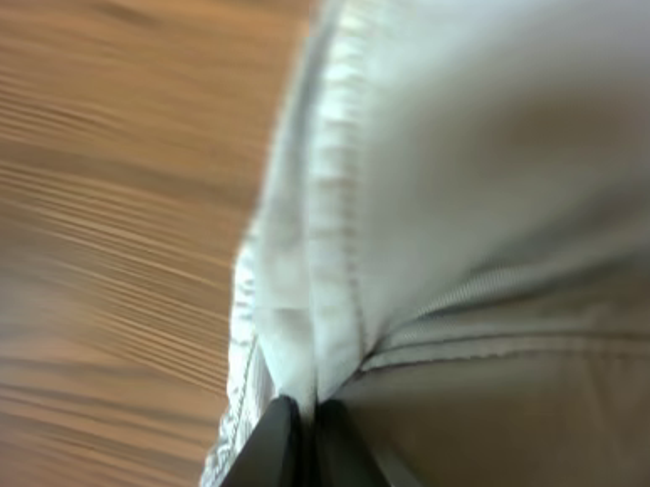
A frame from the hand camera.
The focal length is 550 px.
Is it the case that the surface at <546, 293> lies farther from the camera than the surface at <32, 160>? No.
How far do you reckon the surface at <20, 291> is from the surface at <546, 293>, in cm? About 23.2 centimetres.
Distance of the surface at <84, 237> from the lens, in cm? About 23.4 centimetres.
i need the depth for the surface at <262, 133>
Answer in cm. About 19.2 centimetres.
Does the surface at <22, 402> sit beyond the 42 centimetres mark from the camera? No.
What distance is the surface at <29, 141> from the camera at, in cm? About 23.6 centimetres.
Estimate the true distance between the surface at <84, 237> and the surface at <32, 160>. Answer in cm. About 4.3 centimetres.
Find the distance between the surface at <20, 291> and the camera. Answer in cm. About 25.7 centimetres.
